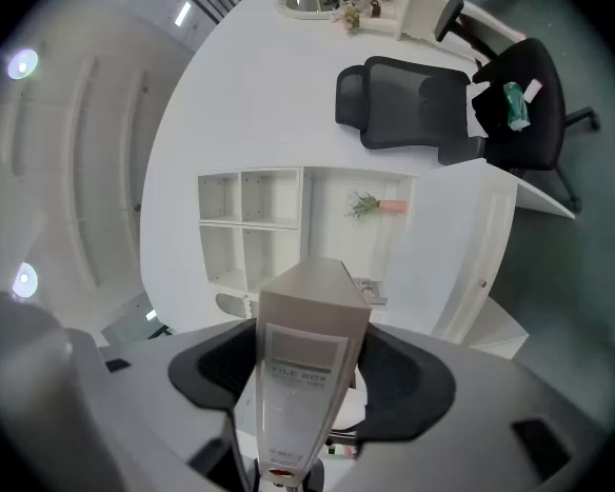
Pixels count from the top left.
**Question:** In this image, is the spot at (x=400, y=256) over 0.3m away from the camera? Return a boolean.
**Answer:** true

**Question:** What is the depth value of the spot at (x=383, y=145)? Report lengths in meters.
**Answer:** 0.665m

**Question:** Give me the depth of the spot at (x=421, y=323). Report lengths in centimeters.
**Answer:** 41.9cm

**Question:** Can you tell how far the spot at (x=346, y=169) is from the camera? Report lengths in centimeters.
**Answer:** 62.7cm

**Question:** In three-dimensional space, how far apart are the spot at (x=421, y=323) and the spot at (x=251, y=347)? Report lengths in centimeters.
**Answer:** 56.3cm

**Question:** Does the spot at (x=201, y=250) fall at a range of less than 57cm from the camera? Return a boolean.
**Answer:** false

